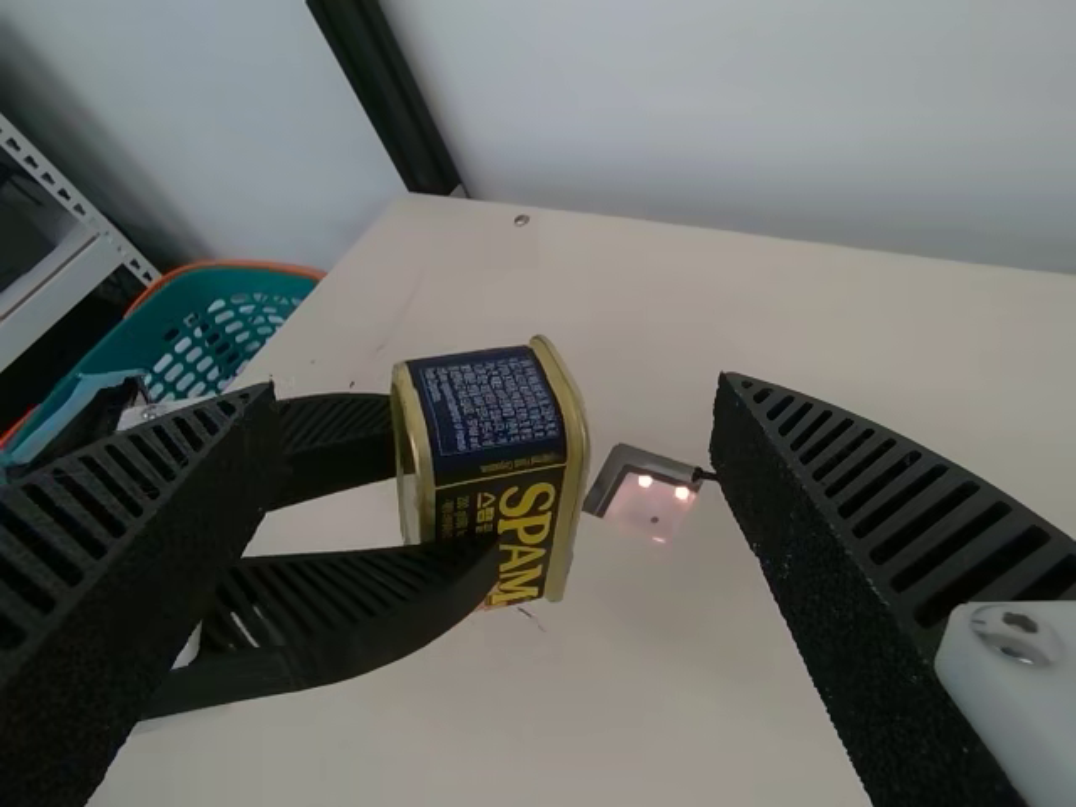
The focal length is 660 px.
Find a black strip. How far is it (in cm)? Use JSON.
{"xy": [357, 29], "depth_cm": 56.8}
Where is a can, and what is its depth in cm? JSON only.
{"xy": [488, 421], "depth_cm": 18.8}
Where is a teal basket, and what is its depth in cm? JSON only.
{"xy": [195, 332], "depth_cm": 79.2}
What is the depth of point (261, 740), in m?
0.383
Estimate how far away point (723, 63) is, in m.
0.465
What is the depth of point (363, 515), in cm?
46.7
